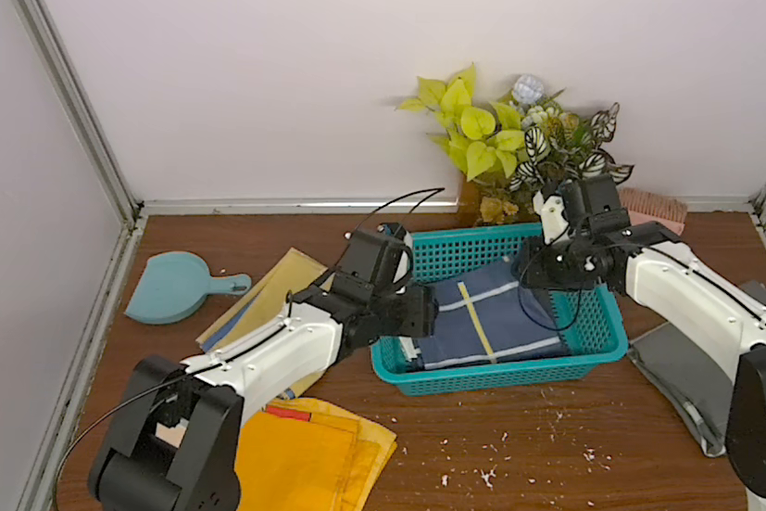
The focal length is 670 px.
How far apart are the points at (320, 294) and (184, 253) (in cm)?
52.0
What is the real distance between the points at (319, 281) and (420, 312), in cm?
15.6
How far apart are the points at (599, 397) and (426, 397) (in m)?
0.255
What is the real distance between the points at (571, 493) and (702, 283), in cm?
39.9
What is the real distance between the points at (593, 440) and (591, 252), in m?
0.339
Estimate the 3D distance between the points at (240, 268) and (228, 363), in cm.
60.8
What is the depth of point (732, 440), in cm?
56.9
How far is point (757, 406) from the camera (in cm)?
52.2
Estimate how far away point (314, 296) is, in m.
0.712
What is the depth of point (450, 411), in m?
0.976
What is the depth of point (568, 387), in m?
0.996
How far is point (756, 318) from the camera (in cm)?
57.2
